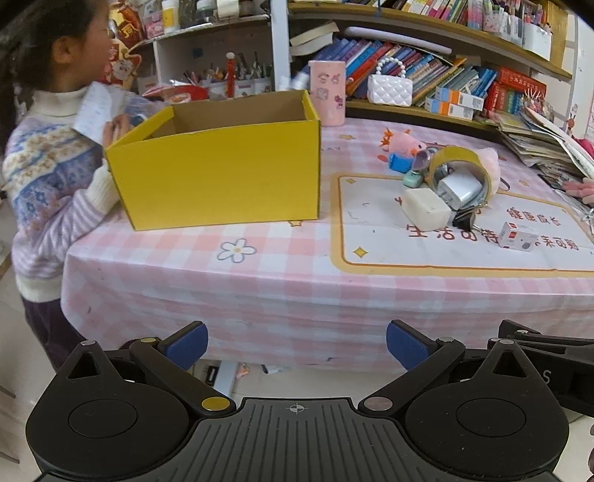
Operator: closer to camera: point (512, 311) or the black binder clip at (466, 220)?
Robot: point (512, 311)
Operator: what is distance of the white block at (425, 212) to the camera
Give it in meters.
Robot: 0.283 metres
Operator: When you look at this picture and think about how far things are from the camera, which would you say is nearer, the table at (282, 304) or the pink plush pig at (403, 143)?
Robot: the table
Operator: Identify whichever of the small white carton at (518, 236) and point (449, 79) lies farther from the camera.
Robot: point (449, 79)
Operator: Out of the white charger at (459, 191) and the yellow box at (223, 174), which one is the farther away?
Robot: the white charger
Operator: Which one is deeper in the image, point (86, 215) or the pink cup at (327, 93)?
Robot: the pink cup at (327, 93)
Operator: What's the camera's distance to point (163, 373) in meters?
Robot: 0.070 metres
